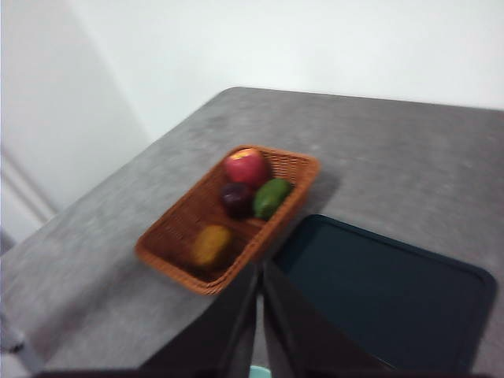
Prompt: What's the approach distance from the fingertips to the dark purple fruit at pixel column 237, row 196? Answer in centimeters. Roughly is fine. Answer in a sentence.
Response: The forward offset of the dark purple fruit at pixel column 237, row 196 from the gripper's fingertips along the tool axis is 42cm.

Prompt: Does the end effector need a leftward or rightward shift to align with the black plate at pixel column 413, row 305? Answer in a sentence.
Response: In the photo, the black plate at pixel column 413, row 305 is found to the right of the gripper.

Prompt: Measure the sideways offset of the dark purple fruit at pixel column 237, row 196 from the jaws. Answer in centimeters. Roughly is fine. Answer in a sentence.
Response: The side-to-side move that centers the gripper on the dark purple fruit at pixel column 237, row 196 is 3cm to the left.

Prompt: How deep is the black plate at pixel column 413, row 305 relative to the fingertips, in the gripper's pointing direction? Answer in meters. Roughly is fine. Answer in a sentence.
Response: Measured along the approach axis, the fingertips are short of the black plate at pixel column 413, row 305 by 0.24m.

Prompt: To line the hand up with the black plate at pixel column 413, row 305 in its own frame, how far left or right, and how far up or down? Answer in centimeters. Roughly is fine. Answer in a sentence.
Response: To line the gripper up with the black plate at pixel column 413, row 305 in its own frame, it should move 18cm to the right and 21cm down.

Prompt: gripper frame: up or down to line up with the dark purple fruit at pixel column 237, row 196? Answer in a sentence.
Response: For pointing at the dark purple fruit at pixel column 237, row 196, the required vertical shift in the gripper frame is down.

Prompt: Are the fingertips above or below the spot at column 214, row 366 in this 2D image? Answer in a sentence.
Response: The fingertips appear above the spot at column 214, row 366 in the 2D image.

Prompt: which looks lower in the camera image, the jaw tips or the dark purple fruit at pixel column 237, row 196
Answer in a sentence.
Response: The jaw tips are lower in the camera image.

